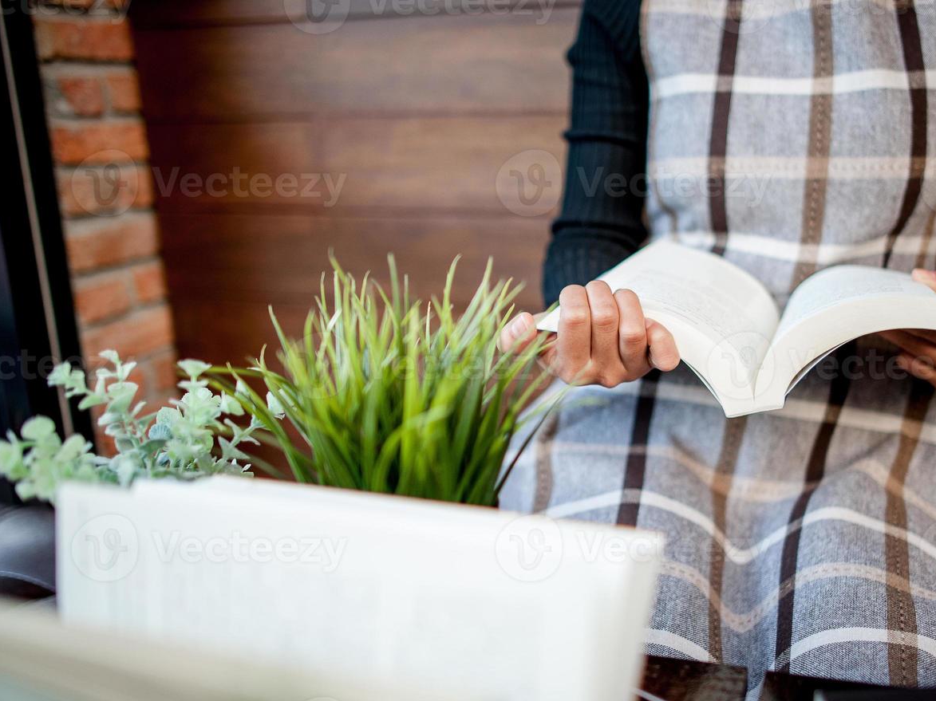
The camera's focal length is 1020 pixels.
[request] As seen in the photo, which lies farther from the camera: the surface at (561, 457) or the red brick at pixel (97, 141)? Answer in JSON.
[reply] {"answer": "red brick at pixel (97, 141)"}
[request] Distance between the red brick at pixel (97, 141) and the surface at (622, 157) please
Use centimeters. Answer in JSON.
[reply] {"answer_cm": 63.0}
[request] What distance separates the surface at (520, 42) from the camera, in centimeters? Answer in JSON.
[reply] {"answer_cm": 98.3}
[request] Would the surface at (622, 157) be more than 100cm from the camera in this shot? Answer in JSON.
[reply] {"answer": false}
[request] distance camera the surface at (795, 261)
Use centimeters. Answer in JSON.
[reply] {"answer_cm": 71.8}
